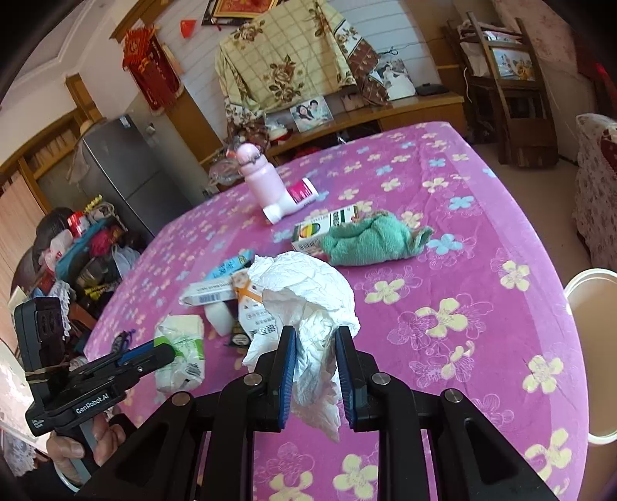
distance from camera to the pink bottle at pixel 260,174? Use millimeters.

~435 millimeters

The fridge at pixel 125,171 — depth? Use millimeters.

~1303 millimeters

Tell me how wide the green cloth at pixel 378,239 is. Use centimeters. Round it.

~5 centimeters

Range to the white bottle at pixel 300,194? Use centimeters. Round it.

~43 centimeters

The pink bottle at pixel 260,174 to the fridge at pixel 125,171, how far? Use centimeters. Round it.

~171 centimeters

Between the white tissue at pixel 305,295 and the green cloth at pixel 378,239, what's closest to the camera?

the white tissue

